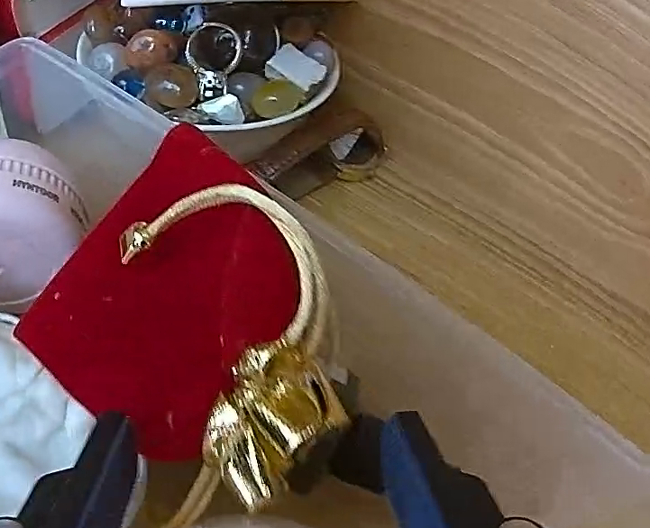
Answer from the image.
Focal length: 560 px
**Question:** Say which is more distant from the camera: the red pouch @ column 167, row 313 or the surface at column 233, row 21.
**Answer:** The surface at column 233, row 21

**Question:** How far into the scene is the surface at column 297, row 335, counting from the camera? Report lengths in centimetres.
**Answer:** Approximately 12 cm

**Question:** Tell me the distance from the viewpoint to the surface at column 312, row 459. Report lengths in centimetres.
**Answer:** Approximately 12 cm

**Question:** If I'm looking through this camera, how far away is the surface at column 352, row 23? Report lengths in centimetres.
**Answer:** Approximately 24 cm

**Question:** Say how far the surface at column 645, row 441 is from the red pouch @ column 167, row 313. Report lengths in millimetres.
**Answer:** Approximately 222 mm

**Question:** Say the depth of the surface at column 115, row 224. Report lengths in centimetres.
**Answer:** Approximately 14 cm

